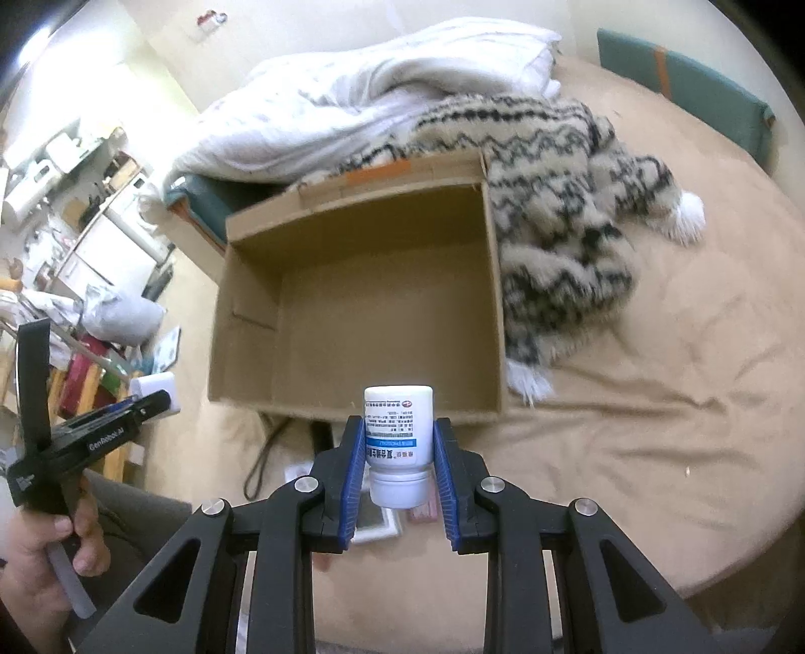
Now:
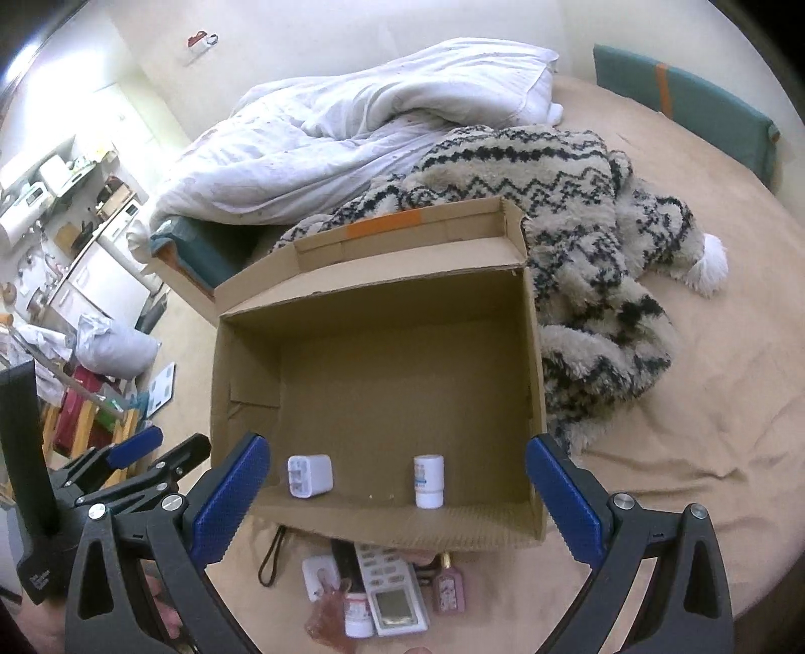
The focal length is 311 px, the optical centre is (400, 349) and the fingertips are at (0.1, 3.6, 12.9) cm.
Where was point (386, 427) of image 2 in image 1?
[371, 340]
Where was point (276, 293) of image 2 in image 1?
[280, 222]
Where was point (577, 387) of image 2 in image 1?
[545, 301]
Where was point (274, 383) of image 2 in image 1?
[274, 306]
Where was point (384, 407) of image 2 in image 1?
[371, 322]
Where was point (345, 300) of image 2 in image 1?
[337, 218]
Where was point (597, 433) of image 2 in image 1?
[566, 347]
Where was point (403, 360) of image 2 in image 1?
[388, 280]
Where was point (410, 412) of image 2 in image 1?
[393, 326]
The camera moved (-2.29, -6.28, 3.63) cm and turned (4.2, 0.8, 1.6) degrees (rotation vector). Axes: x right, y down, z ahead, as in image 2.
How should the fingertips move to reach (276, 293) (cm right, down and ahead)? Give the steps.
Same point in image 1: (280, 222)
Lens distortion: too large to triangulate
Depth ≈ 29.2 cm
Right of the camera ≈ -12.5 cm
Down from the camera ≈ -5.7 cm
From the fingertips = (right, down, depth) − fingertips = (-12.5, -5.7, 29.2) − (0.1, 3.6, 12.9) = (-12.6, -9.3, 16.3) cm
Between the fingers? no
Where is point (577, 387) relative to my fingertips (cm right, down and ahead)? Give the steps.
Same point in image 1: (545, 301)
Lens distortion: too large to triangulate
Depth ≈ 24.0 cm
Right of the camera ≈ 15.6 cm
Down from the camera ≈ 3.4 cm
From the fingertips = (right, down, depth) − fingertips = (15.6, 3.4, 24.0) − (0.1, 3.6, 12.9) = (15.5, -0.2, 11.1) cm
Between the fingers? no
